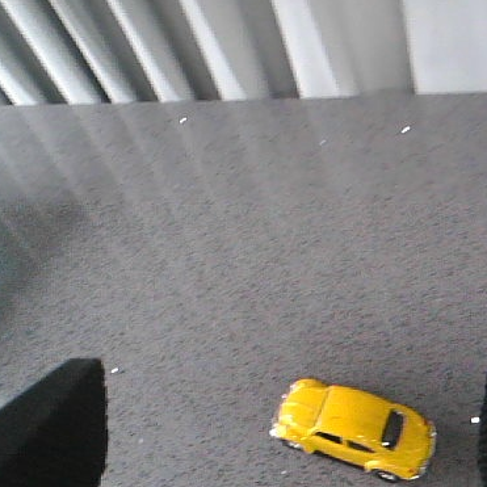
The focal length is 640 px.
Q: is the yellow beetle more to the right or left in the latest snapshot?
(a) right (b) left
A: a
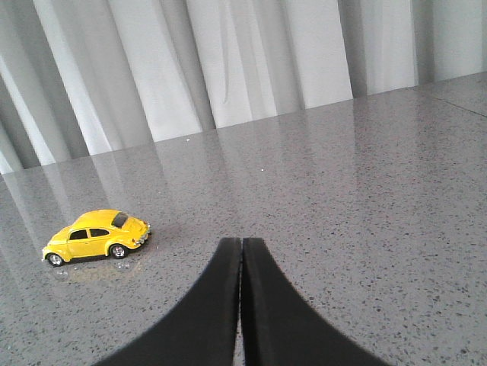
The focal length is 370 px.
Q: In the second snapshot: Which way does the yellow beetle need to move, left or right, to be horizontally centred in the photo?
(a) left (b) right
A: b
